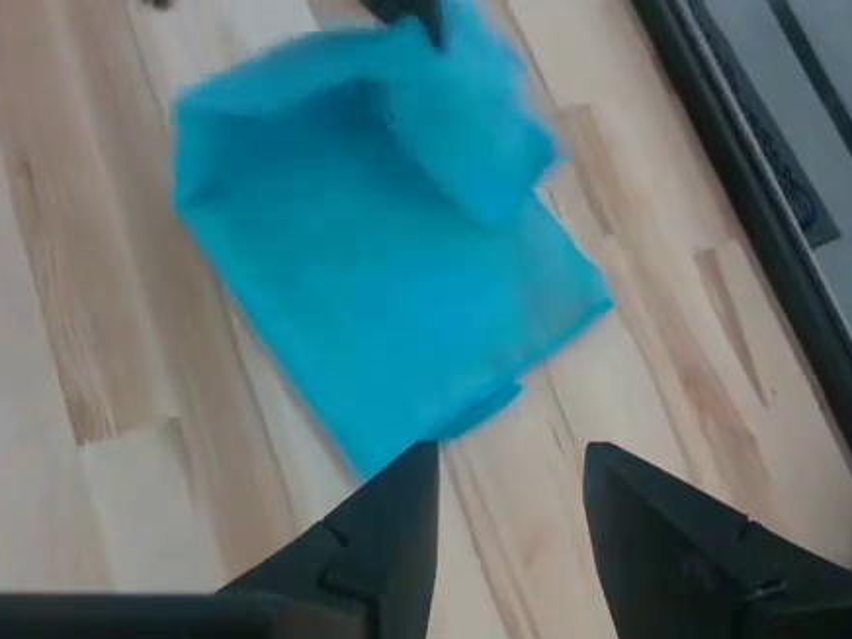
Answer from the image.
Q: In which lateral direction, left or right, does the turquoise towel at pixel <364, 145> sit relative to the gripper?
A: left
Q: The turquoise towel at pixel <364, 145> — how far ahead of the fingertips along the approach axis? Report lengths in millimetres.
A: 274
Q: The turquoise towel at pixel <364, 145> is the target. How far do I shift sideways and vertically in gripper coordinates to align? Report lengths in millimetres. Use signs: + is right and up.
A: (-60, 41)
